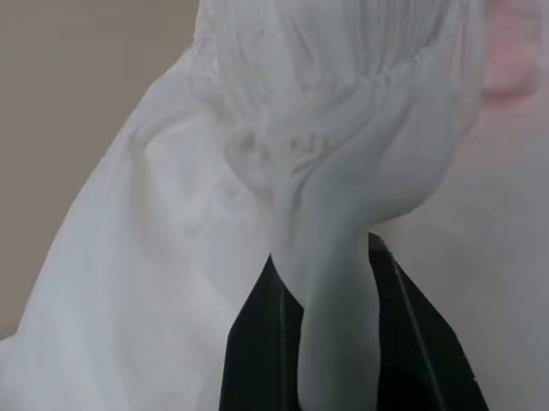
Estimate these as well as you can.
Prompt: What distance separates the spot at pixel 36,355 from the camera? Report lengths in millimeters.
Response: 172

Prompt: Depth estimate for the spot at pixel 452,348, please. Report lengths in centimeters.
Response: 6.5

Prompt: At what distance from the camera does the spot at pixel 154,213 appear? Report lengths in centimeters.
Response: 15.6

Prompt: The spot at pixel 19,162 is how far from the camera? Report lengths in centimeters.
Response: 21.2

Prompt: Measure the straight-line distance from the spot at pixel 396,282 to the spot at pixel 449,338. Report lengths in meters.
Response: 0.011

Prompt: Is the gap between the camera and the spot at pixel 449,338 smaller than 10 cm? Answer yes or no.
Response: Yes

